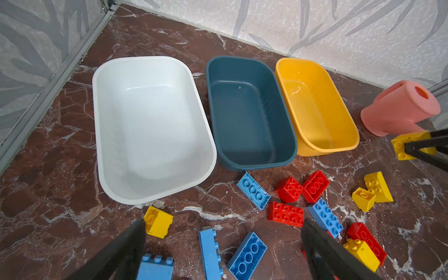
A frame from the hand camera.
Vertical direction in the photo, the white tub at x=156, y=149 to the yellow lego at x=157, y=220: down.
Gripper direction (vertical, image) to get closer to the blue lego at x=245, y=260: down.
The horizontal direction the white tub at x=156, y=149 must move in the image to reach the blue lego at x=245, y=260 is right.
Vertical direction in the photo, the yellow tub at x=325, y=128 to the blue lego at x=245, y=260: down.
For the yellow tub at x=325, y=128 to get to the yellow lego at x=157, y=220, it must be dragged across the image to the left.
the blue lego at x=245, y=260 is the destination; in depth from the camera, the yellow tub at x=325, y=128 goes closer
